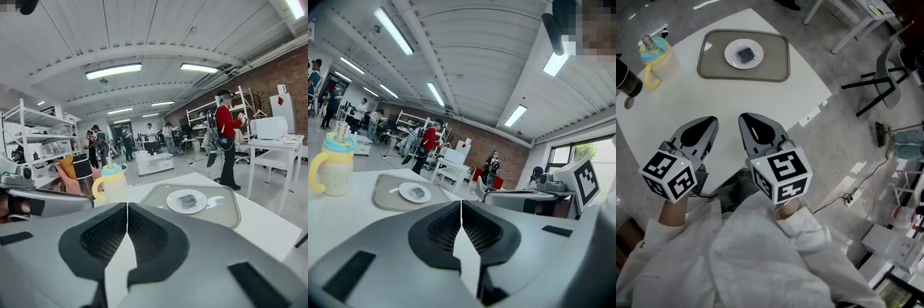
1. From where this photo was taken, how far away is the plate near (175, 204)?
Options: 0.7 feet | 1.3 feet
1.3 feet
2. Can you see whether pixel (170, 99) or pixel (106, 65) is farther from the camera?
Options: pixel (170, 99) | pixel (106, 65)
pixel (170, 99)
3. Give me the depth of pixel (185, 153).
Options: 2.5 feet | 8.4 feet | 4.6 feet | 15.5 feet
15.5 feet
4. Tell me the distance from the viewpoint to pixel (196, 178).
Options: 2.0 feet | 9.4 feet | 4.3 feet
2.0 feet
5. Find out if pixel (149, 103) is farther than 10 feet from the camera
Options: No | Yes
Yes
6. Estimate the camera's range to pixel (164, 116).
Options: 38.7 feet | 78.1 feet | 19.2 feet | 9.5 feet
19.2 feet
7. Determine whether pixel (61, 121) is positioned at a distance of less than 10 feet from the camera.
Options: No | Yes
Yes
